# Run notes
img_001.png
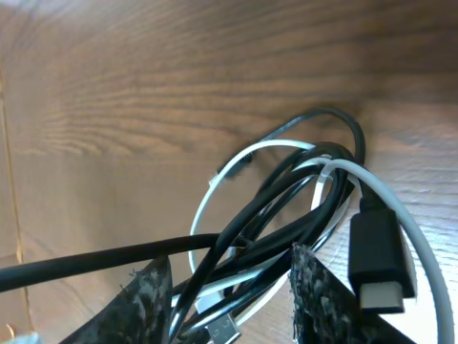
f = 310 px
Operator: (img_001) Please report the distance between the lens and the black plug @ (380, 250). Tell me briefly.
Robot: Somewhere near 82 mm.
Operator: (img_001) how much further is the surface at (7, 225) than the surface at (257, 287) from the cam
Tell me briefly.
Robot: It's 628 mm deeper.
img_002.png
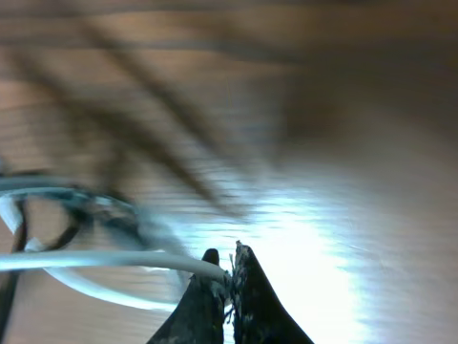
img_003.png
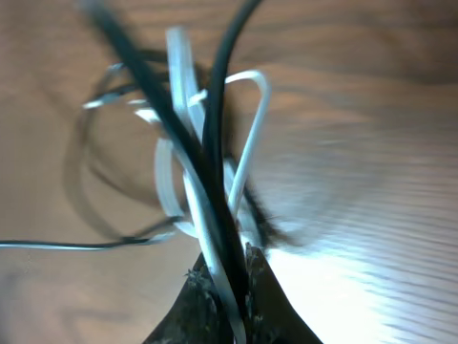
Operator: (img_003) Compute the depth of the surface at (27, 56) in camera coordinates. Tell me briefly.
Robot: Depth: 302 mm.
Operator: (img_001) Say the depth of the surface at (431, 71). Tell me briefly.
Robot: 143 mm, roughly.
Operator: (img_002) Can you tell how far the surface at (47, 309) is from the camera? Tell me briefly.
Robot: 191 mm from the camera.
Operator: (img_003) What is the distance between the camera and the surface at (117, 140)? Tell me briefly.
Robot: That's 255 mm.
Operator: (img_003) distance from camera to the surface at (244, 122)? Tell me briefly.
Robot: That's 199 mm.
